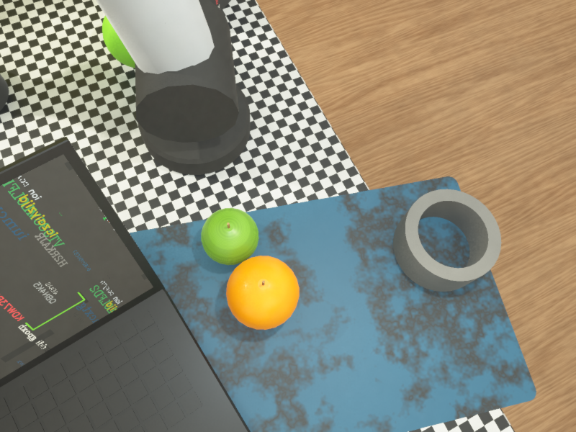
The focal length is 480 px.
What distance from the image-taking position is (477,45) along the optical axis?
5.378 feet

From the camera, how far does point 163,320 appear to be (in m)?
0.493

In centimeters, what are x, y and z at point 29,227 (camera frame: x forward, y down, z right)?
(39.5, 1.0, -21.3)

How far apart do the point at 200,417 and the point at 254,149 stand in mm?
306

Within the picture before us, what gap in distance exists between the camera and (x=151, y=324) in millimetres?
490

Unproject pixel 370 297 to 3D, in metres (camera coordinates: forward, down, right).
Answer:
(0.528, 0.089, 0.091)

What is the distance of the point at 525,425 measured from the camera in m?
1.196

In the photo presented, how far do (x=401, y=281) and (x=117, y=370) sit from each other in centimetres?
31.2

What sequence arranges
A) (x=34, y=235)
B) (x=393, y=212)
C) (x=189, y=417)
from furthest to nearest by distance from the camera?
(x=393, y=212), (x=189, y=417), (x=34, y=235)

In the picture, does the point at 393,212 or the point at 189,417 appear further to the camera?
the point at 393,212

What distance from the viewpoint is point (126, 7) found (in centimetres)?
36.0

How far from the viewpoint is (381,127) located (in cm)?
149.4

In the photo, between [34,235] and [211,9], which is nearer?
[34,235]

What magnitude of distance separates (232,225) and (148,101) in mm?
144

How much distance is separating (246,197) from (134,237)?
0.440 ft

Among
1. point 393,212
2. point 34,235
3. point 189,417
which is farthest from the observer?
point 393,212

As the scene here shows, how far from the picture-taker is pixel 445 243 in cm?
55.7

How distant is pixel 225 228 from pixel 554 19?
68.33 inches

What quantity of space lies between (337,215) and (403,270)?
97 millimetres

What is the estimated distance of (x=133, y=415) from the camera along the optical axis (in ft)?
1.501

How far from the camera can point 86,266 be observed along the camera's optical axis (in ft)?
1.449

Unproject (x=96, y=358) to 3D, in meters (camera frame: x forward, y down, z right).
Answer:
(0.474, 0.141, -0.190)

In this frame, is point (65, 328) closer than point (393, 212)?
Yes
